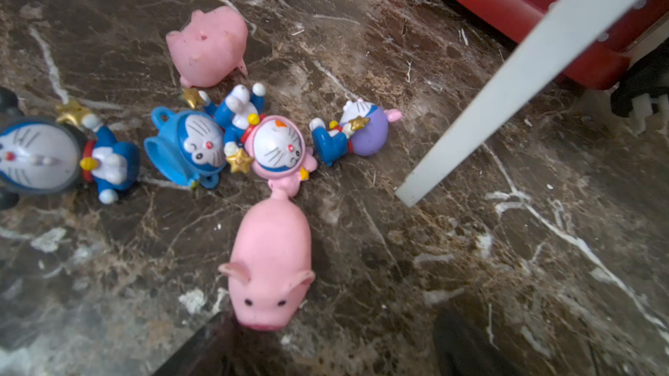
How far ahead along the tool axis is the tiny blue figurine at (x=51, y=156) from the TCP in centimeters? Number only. 2.4
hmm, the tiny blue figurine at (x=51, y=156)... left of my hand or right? left
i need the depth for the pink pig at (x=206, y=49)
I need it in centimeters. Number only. 13.5
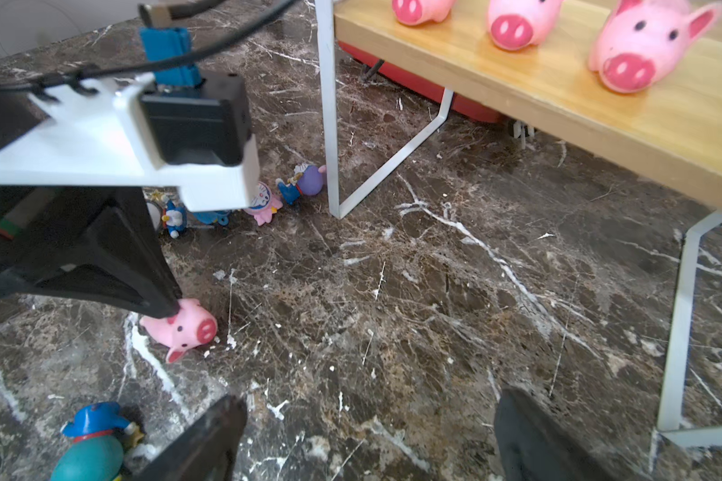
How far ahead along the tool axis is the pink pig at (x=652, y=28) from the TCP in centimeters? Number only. 6.9
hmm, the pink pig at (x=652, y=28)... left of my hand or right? right
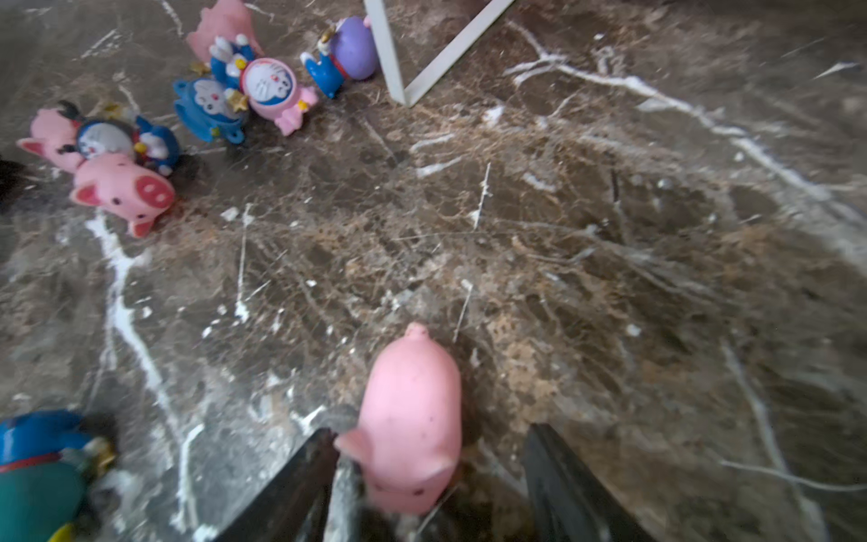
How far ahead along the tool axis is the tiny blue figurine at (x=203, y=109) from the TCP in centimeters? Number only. 11.9
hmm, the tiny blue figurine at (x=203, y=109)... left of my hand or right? left
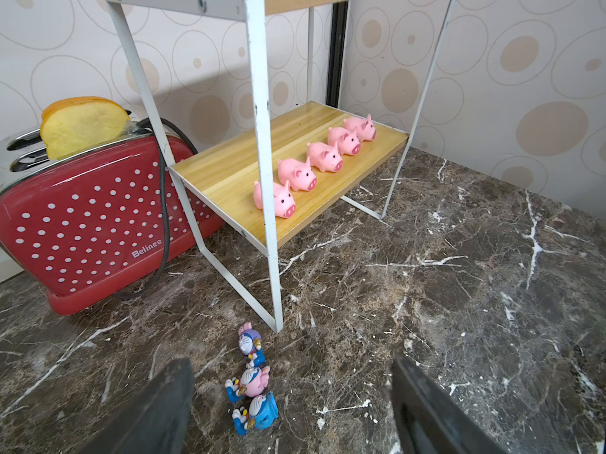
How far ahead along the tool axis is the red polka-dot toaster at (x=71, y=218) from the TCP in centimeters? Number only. 21.5
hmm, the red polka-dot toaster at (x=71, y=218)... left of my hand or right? left
